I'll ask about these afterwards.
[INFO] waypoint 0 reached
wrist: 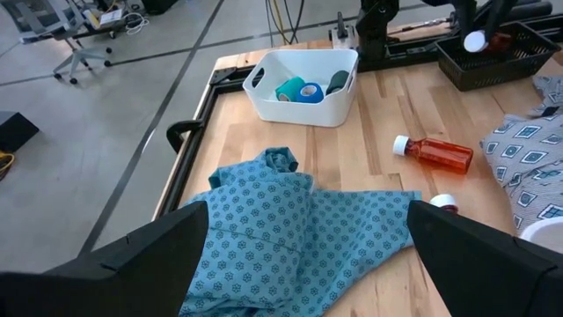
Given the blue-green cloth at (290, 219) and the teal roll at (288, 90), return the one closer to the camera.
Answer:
The blue-green cloth
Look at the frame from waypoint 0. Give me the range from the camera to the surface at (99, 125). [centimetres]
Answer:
Approximately 236.7 cm
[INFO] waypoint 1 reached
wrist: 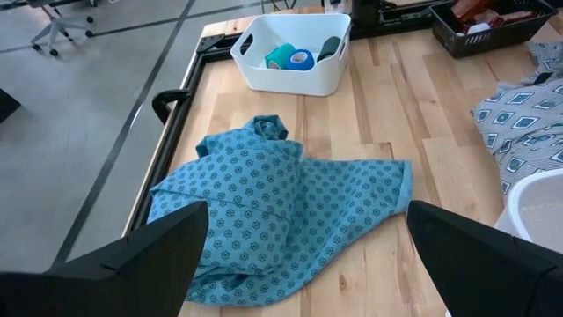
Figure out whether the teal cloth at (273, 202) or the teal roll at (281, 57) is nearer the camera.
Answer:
The teal cloth
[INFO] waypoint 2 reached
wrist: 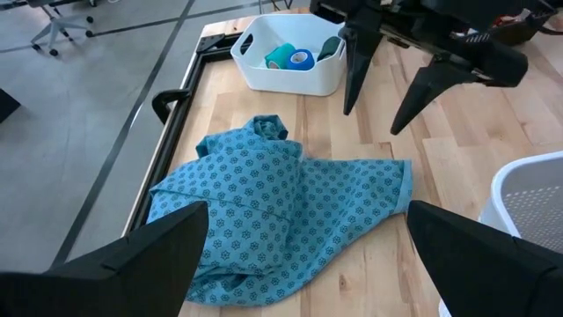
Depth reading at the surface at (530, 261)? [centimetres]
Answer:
Approximately 6.1 cm
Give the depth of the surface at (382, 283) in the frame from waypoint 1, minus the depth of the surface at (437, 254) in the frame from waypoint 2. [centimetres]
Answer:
21.6 cm
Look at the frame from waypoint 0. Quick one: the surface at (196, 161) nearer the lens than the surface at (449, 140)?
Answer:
No
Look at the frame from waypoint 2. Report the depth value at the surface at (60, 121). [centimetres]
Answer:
Approximately 210.9 cm
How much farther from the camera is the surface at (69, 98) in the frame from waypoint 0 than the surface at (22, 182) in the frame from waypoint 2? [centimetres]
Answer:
103.9 cm
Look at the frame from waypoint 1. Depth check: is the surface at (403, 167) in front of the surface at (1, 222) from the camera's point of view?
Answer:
Yes
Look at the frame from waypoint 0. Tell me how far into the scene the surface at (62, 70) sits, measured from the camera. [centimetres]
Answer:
Approximately 325.5 cm
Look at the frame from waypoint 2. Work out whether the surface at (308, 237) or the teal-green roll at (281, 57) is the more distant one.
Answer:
The teal-green roll at (281, 57)
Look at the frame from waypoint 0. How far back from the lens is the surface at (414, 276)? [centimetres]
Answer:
Approximately 32.9 cm
